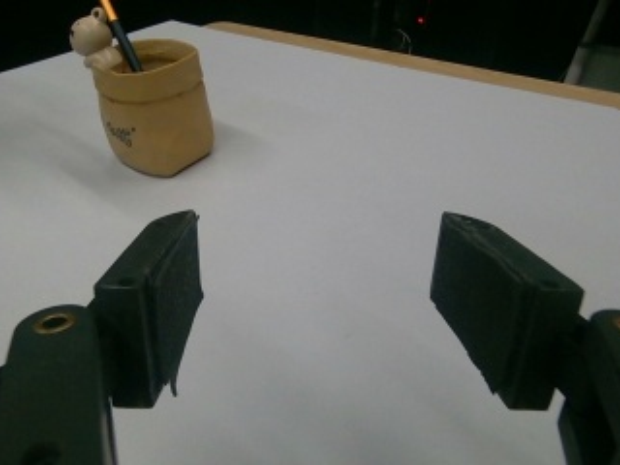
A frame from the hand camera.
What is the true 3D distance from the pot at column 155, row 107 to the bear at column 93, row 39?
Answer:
Roughly 6.0 cm.
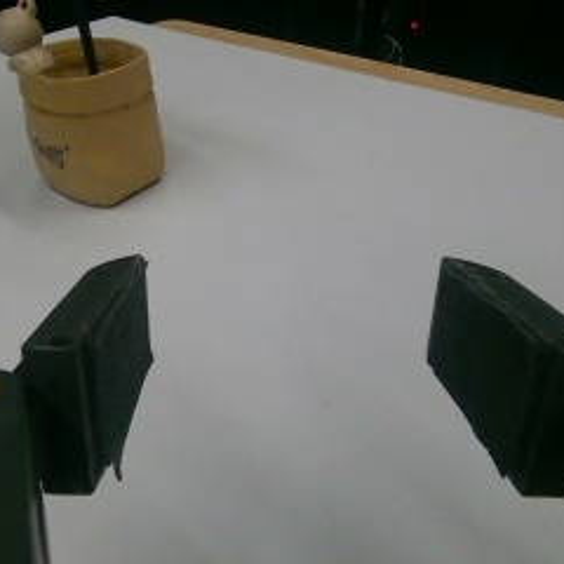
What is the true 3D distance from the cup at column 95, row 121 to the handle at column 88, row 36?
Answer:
Roughly 5.2 cm.
